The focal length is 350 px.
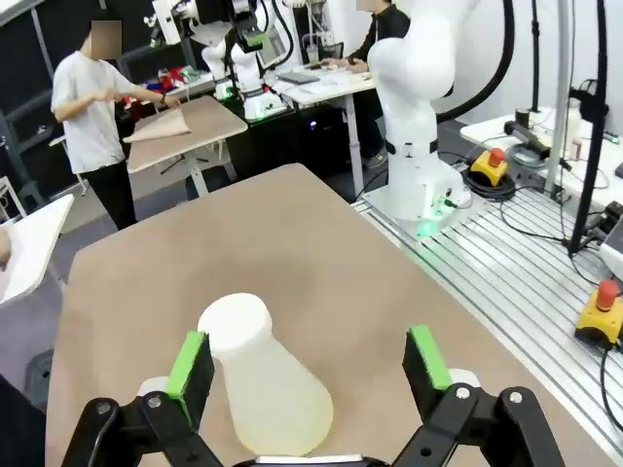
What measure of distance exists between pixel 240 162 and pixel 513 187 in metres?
1.650

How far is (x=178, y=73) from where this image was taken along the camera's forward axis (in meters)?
3.525

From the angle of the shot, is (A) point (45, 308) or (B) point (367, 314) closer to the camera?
(B) point (367, 314)

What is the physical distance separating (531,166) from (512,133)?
0.147 meters

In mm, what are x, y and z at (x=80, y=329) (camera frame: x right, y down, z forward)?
(-397, 154, 504)

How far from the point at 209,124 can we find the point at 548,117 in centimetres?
159.3

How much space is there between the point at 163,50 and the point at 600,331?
4911mm

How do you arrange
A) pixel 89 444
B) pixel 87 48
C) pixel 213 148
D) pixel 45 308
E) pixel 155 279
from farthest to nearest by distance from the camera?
pixel 213 148 > pixel 45 308 > pixel 87 48 > pixel 155 279 > pixel 89 444

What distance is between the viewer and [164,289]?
547mm

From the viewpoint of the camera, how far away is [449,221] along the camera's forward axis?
758 mm

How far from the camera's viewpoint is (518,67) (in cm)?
220.9

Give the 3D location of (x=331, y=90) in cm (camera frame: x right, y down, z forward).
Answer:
(11.3, -80.0, 177.2)

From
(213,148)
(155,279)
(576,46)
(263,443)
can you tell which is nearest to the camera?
(263,443)

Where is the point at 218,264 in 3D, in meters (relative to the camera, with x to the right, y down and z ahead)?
(-0.154, 0.040, 0.576)

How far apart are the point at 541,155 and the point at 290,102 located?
1.314 m

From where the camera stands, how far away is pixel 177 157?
12.117 feet

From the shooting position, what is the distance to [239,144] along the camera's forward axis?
6.493 feet

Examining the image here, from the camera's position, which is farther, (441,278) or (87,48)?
(87,48)

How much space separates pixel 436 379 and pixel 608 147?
1.261 m

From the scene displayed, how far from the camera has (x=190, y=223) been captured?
2.303 ft

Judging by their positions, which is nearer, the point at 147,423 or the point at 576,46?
the point at 147,423

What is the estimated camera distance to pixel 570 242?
0.538 meters

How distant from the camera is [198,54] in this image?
406.1 centimetres
